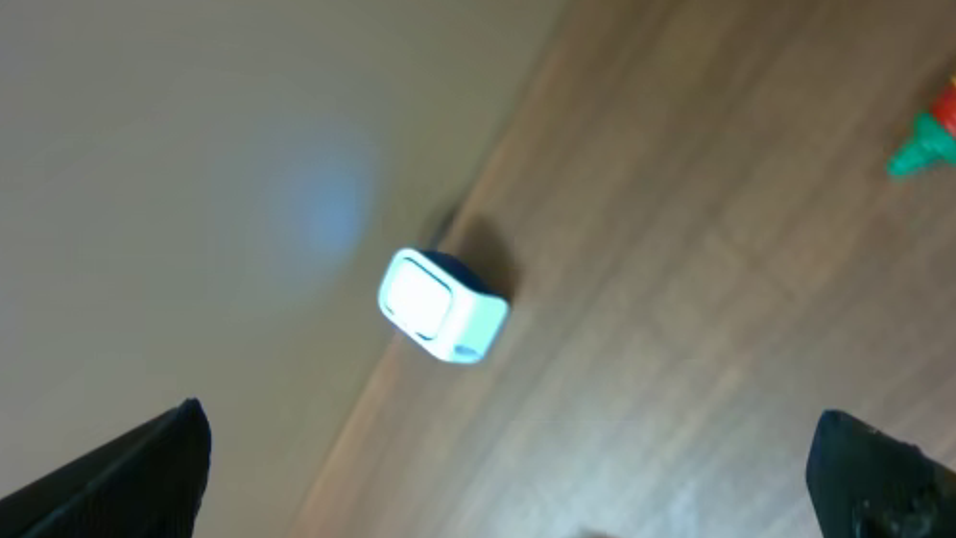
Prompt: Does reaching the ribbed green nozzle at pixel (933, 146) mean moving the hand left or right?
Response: Right

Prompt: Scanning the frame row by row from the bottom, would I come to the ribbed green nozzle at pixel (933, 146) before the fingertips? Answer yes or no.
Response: No

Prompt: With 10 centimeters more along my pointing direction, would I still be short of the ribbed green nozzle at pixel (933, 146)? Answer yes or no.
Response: Yes

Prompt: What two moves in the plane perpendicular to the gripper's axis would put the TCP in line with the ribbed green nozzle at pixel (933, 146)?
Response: Right by 27.3 centimeters, then down by 5.7 centimeters

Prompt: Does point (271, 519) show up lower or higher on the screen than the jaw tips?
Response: Lower

